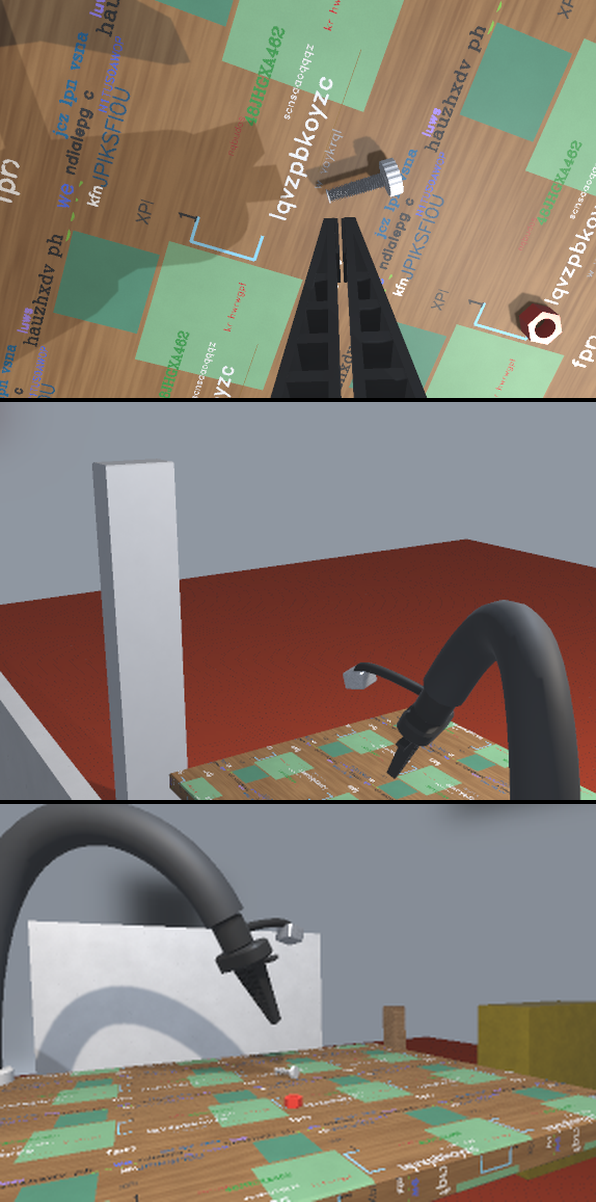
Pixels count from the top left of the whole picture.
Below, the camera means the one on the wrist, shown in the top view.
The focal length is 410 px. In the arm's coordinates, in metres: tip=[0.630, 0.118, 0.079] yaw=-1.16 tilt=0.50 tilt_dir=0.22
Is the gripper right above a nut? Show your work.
Nut: at (545, 328)
Spot straight below the gripper: (322, 181)
Offset right in the picture ≈ 0.128 m
Offset up in the picture ≈ -0.098 m
Picture right, in the arm's axes = (cos(yaw), sin(yaw)) = (cos(-1.16), sin(-1.16)) = (0.399, -0.917)
Picture up, in the arm's axes = (-sin(yaw), cos(yaw)) = (0.917, 0.399)
Move = offset right * picture right + offset up * picture up = 0.128 * (0.399, -0.917) + (-0.098) * (0.917, 0.399) = (-0.039, -0.156) m
Target = tip + move = (0.630, 0.118) + (-0.039, -0.156) = (0.591, -0.038) m
Distance to move = sqrt((-0.039)^2 + (-0.156)^2) = 0.161 m
Lined up (within 0.02 m)? 0.161 >= 0.02, so no
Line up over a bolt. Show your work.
Bolt: at (384, 178)
Spot straight below the gripper: (322, 181)
Offset right in the picture ≈ 0.031 m
Offset up in the picture ≈ 0.003 m
Picture right, in the arm's axes = (cos(yaw), sin(yaw)) = (cos(-1.16), sin(-1.16)) = (0.399, -0.917)
Picture up, in the arm's axes = (-sin(yaw), cos(yaw)) = (0.917, 0.399)
Move = offset right * picture right + offset up * picture up = 0.031 * (0.399, -0.917) + 0.003 * (0.917, 0.399) = (0.015, -0.027) m
Target = tip + move = (0.630, 0.118) + (0.015, -0.027) = (0.645, 0.091) m
Distance to move = sqrt(0.015^2 + (-0.027)^2) = 0.031 m
Lined up before moving (within 0.02 m)? 0.031 >= 0.02, so no
